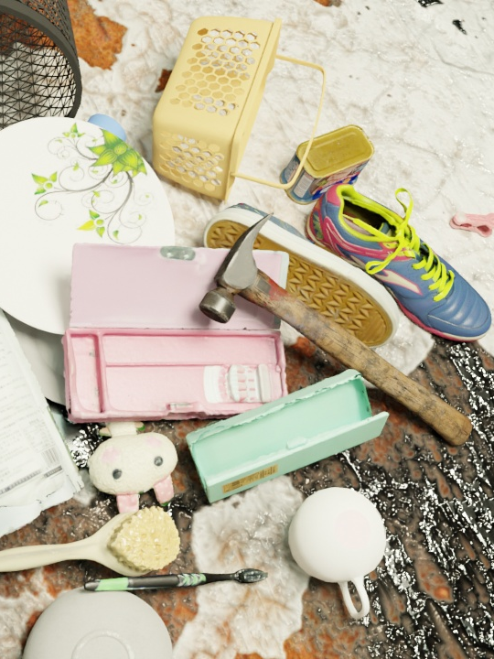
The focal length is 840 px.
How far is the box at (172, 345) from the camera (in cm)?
84.2
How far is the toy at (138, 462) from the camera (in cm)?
81.3
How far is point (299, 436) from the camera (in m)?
0.768
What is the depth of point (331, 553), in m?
0.765
